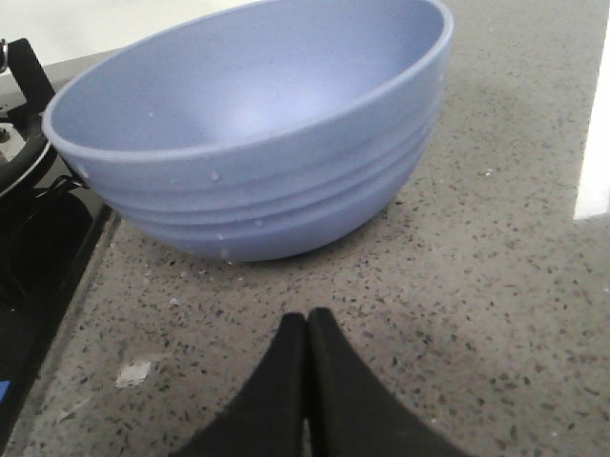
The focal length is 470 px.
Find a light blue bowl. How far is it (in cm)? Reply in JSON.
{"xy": [258, 143], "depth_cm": 11.6}
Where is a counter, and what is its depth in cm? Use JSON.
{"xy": [457, 287], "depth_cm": 16.4}
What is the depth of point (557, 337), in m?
0.14
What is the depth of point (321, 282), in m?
0.18
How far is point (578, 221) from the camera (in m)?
0.18
